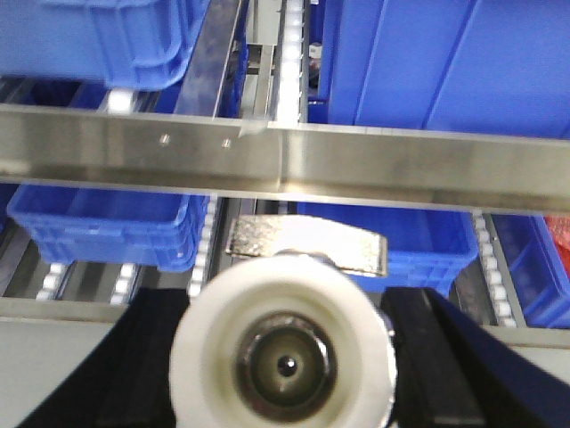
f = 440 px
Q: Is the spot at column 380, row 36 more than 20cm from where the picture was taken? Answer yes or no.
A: yes
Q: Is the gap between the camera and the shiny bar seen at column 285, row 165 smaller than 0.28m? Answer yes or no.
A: no
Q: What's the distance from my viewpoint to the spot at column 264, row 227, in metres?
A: approx. 0.17m
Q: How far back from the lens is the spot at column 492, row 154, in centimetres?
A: approx. 41cm
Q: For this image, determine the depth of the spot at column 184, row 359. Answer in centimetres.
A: approx. 9cm
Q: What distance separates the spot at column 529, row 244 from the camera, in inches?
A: approx. 36in
